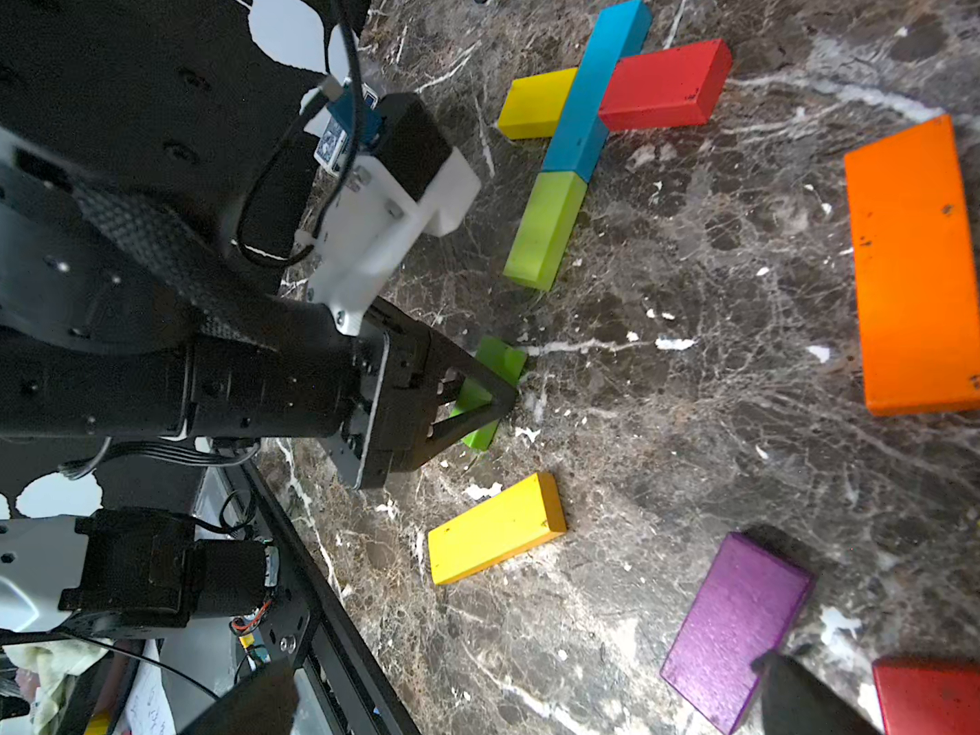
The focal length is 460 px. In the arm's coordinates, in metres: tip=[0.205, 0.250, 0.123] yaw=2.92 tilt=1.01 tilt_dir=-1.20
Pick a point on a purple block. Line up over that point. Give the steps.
Purple block: at (737, 629)
Going straight down, the gripper lands at: (704, 641)
Error right in the image ≈ 0.011 m
Error up in the image ≈ 0.005 m
Image right, in the arm's axes = (cos(yaw), sin(yaw)) = (cos(2.92), sin(2.92)) = (-0.976, 0.220)
Image up, in the arm's axes = (-sin(yaw), cos(yaw)) = (-0.220, -0.976)
Move = error right × image right + error up × image up = 0.011 × (-0.976, 0.220) + 0.005 × (-0.220, -0.976) = (-0.012, -0.002) m
Target = tip + move = (0.205, 0.250) + (-0.012, -0.002) = (0.193, 0.248) m
Length of the move = √((-0.012)² + (-0.002)²) = 0.012 m
Lined up to begin with (within 0.02 m)? 0.012 < 0.02, so yes
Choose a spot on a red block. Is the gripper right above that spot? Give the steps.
Red block: at (664, 84)
Going straight down, the gripper lands at: (704, 641)
Error right in the image ≈ 0.011 m, ignoring height (the point only appears left of the landing spot because of the viewpoint)
Error up in the image ≈ 0.234 m
Image right, in the arm's axes = (cos(yaw), sin(yaw)) = (cos(2.92), sin(2.92)) = (-0.976, 0.220)
Image up, in the arm's axes = (-sin(yaw), cos(yaw)) = (-0.220, -0.976)
Move = error right × image right + error up × image up = 0.011 × (-0.976, 0.220) + 0.234 × (-0.220, -0.976) = (-0.062, -0.226) m
Target = tip + move = (0.205, 0.250) + (-0.062, -0.226) = (0.143, 0.024) m
Length of the move = √((-0.062)² + (-0.226)²) = 0.234 m
Lined up (within 0.02 m)? 0.234 ≥ 0.02, so no
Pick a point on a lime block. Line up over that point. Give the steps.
Lime block: at (543, 231)
Going straight down, the gripper lands at: (704, 641)
Error right in the image ≈ -0.067 m
Error up in the image ≈ 0.196 m
Image right, in the arm's axes = (cos(yaw), sin(yaw)) = (cos(2.92), sin(2.92)) = (-0.976, 0.220)
Image up, in the arm's axes = (-sin(yaw), cos(yaw)) = (-0.220, -0.976)
Move = error right × image right + error up × image up = -0.067 × (-0.976, 0.220) + 0.196 × (-0.220, -0.976) = (0.022, -0.206) m
Target = tip + move = (0.205, 0.250) + (0.022, -0.206) = (0.227, 0.044) m
Length of the move = √(0.022² + (-0.206)²) = 0.207 m
Lined up to begin with (within 0.02 m)? 0.207 ≥ 0.02, so no
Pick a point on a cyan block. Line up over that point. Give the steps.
Cyan block: at (594, 86)
Going straight down, the gripper lands at: (704, 641)
Error right in the image ≈ -0.028 m
Error up in the image ≈ 0.264 m
Image right, in the arm's axes = (cos(yaw), sin(yaw)) = (cos(2.92), sin(2.92)) = (-0.976, 0.220)
Image up, in the arm's axes = (-sin(yaw), cos(yaw)) = (-0.220, -0.976)
Move = error right × image right + error up × image up = -0.028 × (-0.976, 0.220) + 0.264 × (-0.220, -0.976) = (-0.031, -0.264) m
Target = tip + move = (0.205, 0.250) + (-0.031, -0.264) = (0.174, -0.014) m
Length of the move = √((-0.031)² + (-0.264)²) = 0.266 m
Lined up to begin with (within 0.02 m)? 0.266 ≥ 0.02, so no
